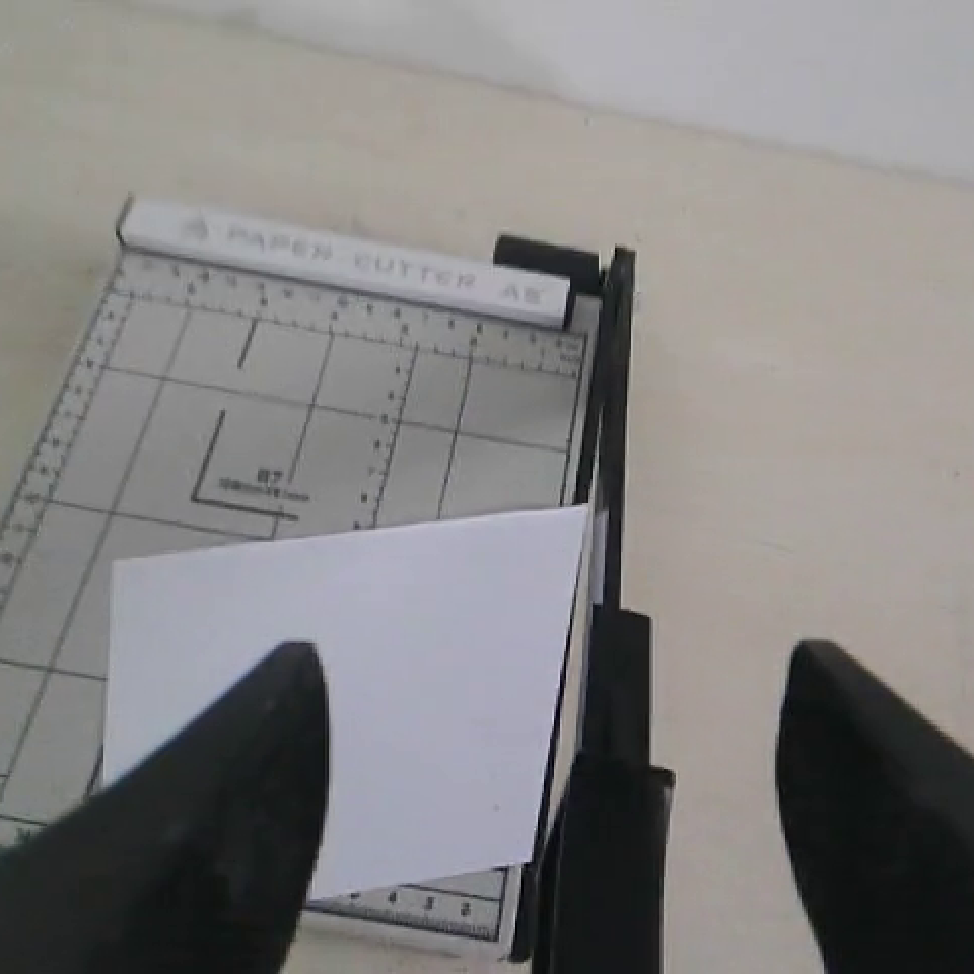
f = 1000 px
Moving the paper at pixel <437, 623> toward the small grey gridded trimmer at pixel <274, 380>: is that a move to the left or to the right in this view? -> left
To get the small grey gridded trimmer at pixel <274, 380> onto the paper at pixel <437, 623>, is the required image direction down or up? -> down
